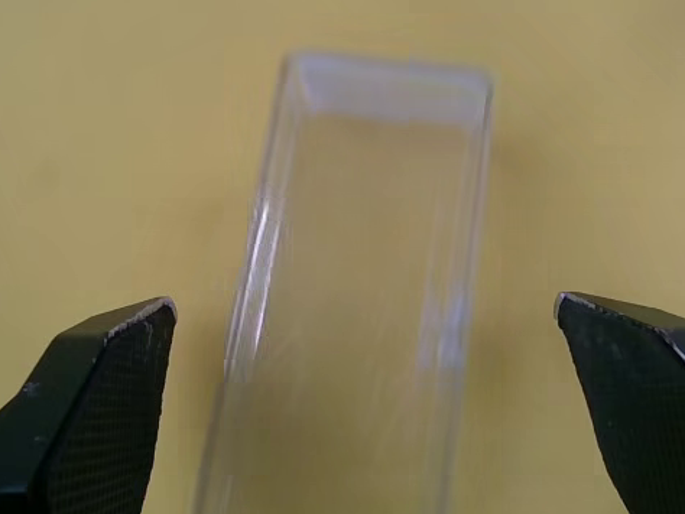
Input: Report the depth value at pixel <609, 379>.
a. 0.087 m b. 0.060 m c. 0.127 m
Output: a
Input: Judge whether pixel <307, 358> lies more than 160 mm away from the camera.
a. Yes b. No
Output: b
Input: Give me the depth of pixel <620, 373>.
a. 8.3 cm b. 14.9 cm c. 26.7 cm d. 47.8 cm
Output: a
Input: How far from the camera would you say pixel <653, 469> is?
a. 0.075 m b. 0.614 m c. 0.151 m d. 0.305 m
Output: a
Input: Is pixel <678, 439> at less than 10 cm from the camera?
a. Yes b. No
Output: a
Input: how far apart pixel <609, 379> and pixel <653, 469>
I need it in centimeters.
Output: 1.5 cm.
